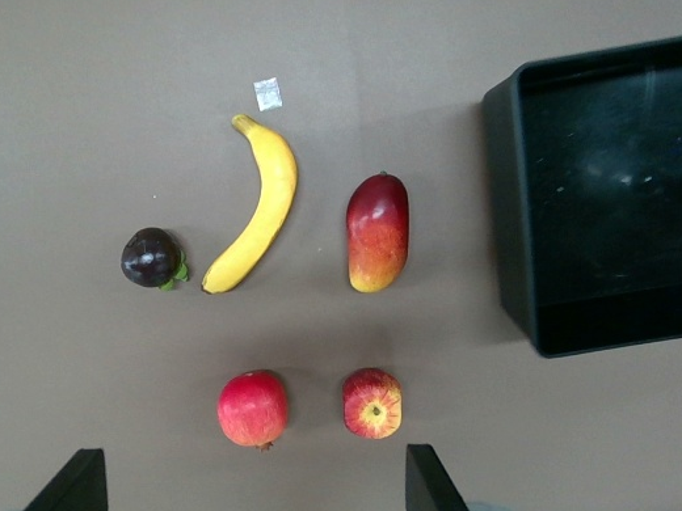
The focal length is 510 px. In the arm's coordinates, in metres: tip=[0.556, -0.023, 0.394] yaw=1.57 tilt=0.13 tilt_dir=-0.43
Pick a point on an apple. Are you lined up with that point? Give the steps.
Apple: at (373, 402)
Spot straight below the gripper: (302, 247)
Gap right in the image ~ 0.074 m
Gap up in the image ~ -0.154 m
Image right, in the arm's axes = (cos(yaw), sin(yaw)) = (cos(1.57), sin(1.57)) = (0.001, 1.000)
Image up, in the arm's axes = (-sin(yaw), cos(yaw)) = (-1.000, 0.001)
Move = gap right * image right + gap up * image up = 0.074 * (0.001, 1.000) + (-0.154) * (-1.000, 0.001) = (0.154, 0.074) m
New position = tip + move = (0.556, -0.023) + (0.154, 0.074) = (0.710, 0.051) m
Distance to move = sqrt(0.154**2 + 0.074**2) = 0.171 m
Lined up (within 0.02 m)? 0.171 >= 0.02, so no
